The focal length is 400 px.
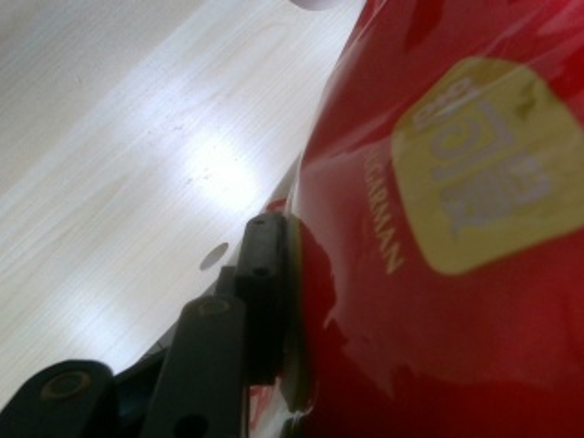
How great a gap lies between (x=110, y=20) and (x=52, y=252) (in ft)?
0.566

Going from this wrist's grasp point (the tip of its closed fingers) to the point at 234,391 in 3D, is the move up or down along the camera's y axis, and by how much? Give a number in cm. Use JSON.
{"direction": "down", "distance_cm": 1.8}

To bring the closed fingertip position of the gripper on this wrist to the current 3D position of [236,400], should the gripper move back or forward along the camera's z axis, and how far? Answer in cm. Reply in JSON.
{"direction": "back", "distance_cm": 5.8}

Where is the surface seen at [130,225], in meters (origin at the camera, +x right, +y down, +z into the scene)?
(-0.140, 0.005, 0.341)

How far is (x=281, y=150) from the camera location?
0.474 m

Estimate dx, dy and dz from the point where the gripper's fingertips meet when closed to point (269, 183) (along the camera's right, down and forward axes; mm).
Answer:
(-37, -54, 416)

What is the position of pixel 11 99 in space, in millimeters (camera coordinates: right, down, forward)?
(-129, -55, 179)

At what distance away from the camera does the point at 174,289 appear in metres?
0.468

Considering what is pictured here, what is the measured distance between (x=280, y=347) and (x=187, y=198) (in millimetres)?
321

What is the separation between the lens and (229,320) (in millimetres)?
70

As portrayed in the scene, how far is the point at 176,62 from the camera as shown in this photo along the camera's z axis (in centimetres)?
23.9

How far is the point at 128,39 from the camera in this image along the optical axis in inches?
7.93

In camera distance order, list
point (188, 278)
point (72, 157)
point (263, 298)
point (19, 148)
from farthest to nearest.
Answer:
point (188, 278) > point (72, 157) > point (19, 148) > point (263, 298)

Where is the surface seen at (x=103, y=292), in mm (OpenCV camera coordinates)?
(-172, 67, 357)

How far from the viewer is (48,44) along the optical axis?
173 millimetres

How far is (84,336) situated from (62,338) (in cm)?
2.7

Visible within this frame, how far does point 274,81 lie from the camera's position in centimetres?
34.3

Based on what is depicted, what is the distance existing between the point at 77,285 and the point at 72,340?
0.193 ft

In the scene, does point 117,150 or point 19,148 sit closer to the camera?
point 19,148

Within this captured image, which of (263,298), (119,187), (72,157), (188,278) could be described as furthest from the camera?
(188,278)

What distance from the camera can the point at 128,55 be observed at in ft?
0.686

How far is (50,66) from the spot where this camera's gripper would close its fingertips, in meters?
0.158

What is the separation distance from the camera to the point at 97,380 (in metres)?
0.061

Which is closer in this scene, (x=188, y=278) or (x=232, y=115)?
(x=232, y=115)

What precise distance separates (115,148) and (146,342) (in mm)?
288

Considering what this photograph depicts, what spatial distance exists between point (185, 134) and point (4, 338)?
19.6 centimetres

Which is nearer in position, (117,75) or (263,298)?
(263,298)
